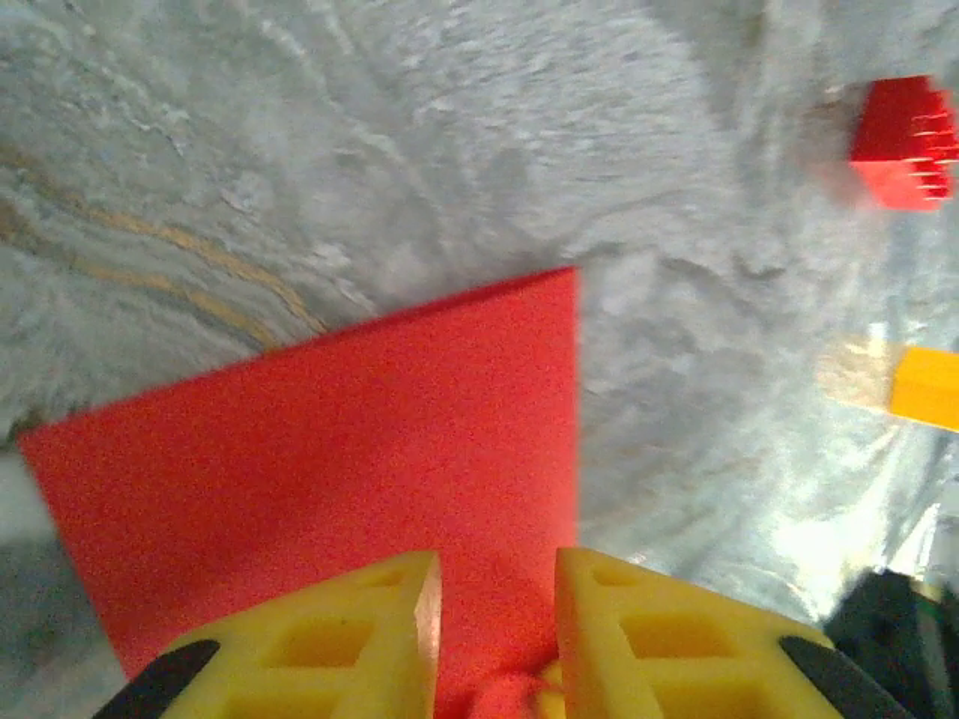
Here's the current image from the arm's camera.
(1) I need to point straight at the red toy brick at x=907, y=143. How much left/right, how much up/down? Reply in plain English.
Solution: 0.151 m right and 0.052 m up in the gripper's own frame.
(2) How far would my fingertips travel in a straight line to get to the red paper at x=207, y=495? Reply in plain English.
Solution: About 0.046 m.
(3) How far to go forward till I'm level with the red toy brick at x=907, y=143? Reply in plain English.
Solution: 0.159 m in the pointing direction.
